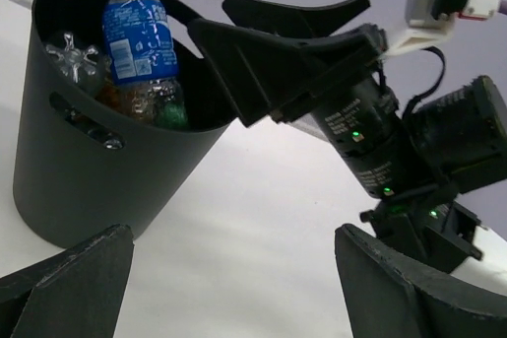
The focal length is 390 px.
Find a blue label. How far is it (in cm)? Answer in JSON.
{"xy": [140, 44], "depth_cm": 33.8}
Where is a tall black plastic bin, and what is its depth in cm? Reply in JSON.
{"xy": [79, 187], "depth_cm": 35.0}
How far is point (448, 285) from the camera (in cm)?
8.4
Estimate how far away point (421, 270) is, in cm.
9.4
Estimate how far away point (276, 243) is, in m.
0.625
